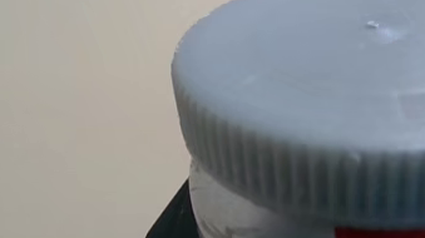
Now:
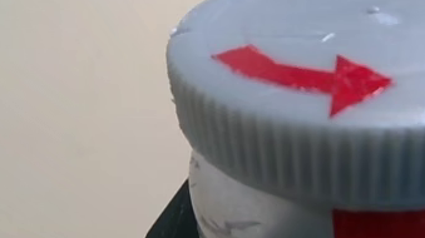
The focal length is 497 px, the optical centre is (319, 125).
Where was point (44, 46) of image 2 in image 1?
[140, 28]
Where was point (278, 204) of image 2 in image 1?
moved
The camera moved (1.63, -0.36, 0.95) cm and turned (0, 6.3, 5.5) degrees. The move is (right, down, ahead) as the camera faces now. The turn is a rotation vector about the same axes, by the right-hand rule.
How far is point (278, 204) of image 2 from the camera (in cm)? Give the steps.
In image 1: it moved, so can't triangulate
Estimated depth ≈ 6.5 cm
